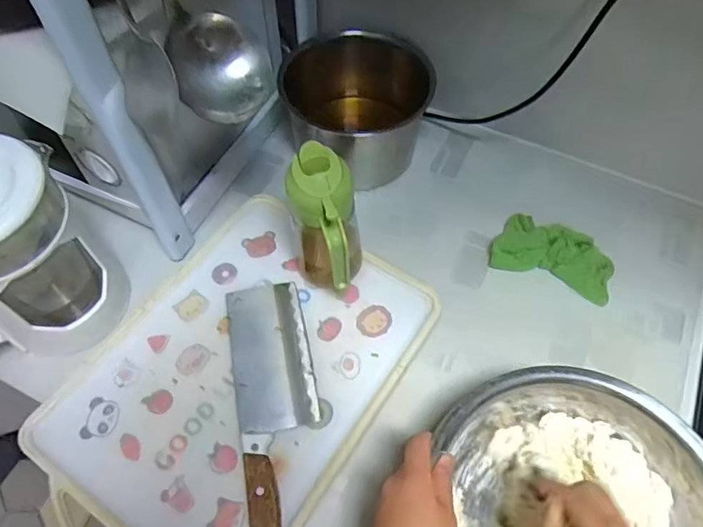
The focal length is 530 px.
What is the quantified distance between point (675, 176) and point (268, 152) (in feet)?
2.10

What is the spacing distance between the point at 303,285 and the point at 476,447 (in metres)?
0.26

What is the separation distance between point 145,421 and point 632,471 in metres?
0.47

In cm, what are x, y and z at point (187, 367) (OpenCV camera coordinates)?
(-17.6, 11.2, 56.9)

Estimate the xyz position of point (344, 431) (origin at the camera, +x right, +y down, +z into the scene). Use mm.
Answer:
(-7, 172, 543)

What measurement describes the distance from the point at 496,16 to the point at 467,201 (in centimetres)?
25.8

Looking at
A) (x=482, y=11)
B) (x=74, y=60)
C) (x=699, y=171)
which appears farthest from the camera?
(x=699, y=171)

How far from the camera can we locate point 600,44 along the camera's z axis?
823 millimetres

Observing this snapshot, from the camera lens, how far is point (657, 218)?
69.2cm

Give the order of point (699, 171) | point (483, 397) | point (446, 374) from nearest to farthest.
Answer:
1. point (483, 397)
2. point (446, 374)
3. point (699, 171)

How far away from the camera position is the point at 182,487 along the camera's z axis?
1.665ft

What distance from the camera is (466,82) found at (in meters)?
0.78

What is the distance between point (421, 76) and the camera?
66.2 cm

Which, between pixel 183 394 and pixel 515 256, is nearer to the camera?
pixel 183 394

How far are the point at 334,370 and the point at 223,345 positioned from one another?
0.13 meters

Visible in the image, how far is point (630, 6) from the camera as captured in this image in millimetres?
794

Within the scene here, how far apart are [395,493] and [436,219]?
1.242ft

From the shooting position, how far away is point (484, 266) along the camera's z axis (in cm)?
65.0

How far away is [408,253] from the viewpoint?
2.142 ft

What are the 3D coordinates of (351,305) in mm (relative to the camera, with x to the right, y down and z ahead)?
(0, 49, 610)

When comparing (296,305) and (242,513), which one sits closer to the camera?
(242,513)

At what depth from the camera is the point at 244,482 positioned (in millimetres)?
507
